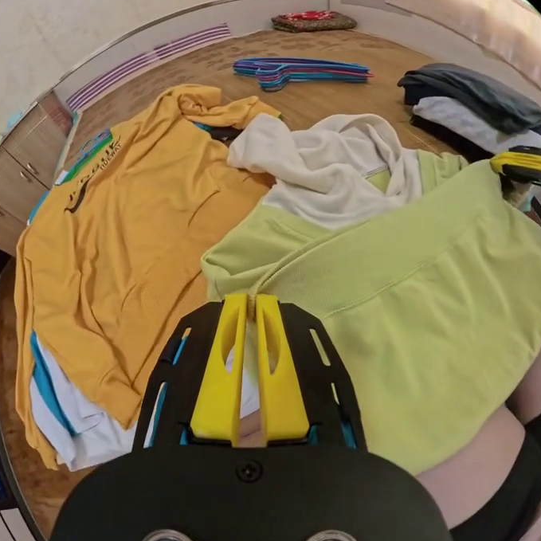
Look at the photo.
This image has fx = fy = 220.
What's the length of the vector from pixel 117,294 to pixel 293,401, in cm? Return JSON.
=> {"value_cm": 31.6}
Would you say pixel 346,143 sits under 20 centimeters away from the camera? Return JSON.
=> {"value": false}
What's the z-distance of pixel 426,128 from the camera, in cm? Return JSON.
=> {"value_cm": 44.1}
